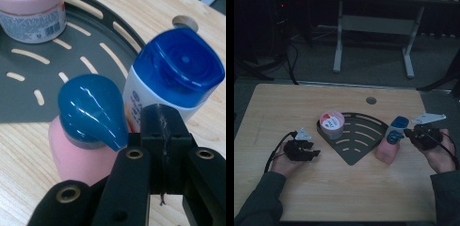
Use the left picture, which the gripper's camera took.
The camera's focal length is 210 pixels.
Query: Is the breadth of the blue cap at [179, 66] smaller than 2 cm?
Result: nope
